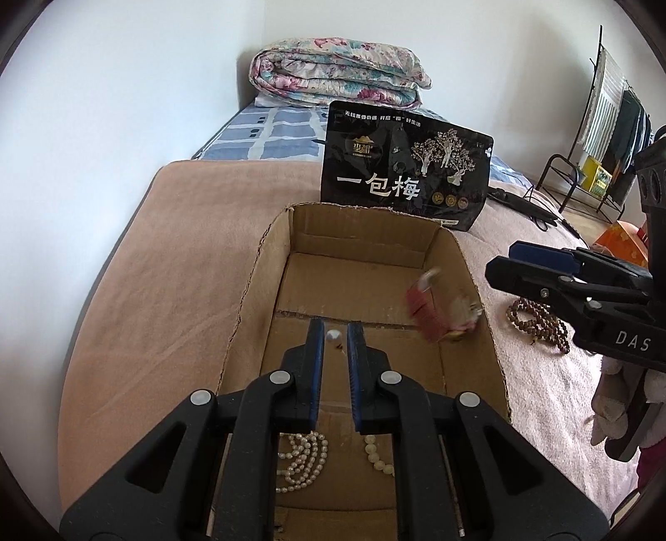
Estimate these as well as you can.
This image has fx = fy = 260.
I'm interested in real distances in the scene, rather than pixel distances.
Operator: How far apart, point to point, are the spot at (434, 100) and the spot at (318, 182)?
Robot: 143.9 cm.
Operator: Which one's further back, the spot at (434, 100) or the spot at (318, 182)?
Robot: The spot at (434, 100).
Operator: What's the depth to the spot at (508, 314)?
Robot: 24.5 cm.
Operator: Distance, the spot at (207, 312) to the spot at (165, 370)?
Robot: 7.0 cm.
Operator: Check which of the spot at (310, 378) and the spot at (485, 70) is farther from the camera.
Robot: The spot at (485, 70).
Operator: Which of the spot at (165, 370) and the spot at (207, 312) is at the front, depth-wise?
Robot: The spot at (165, 370).
Operator: The spot at (485, 70) and the spot at (310, 378): distance?
Robot: 194.2 cm.
